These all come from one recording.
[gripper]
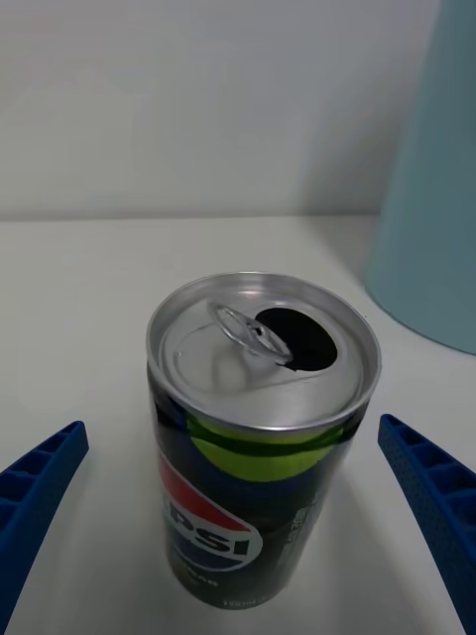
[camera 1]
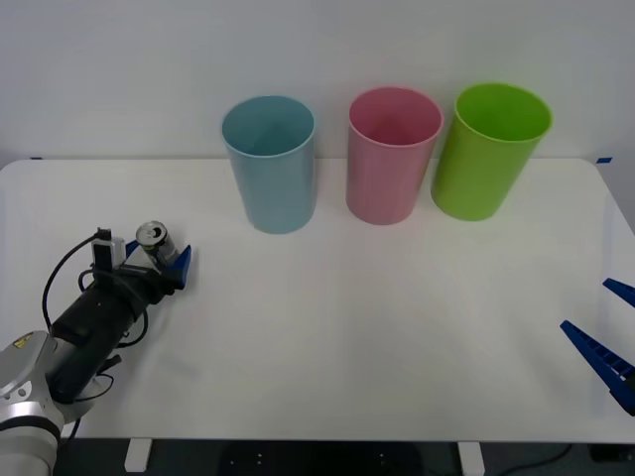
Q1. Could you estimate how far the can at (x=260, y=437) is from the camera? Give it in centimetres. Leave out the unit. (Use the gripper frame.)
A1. 7.0

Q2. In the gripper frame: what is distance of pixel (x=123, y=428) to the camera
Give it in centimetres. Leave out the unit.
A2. 18.8

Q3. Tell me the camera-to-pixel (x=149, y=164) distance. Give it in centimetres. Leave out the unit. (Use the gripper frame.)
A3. 34.2

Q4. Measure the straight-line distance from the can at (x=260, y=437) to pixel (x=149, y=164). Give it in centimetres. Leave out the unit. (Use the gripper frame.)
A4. 32.5

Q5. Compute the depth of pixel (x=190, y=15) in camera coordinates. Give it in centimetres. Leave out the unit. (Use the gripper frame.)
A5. 28.3

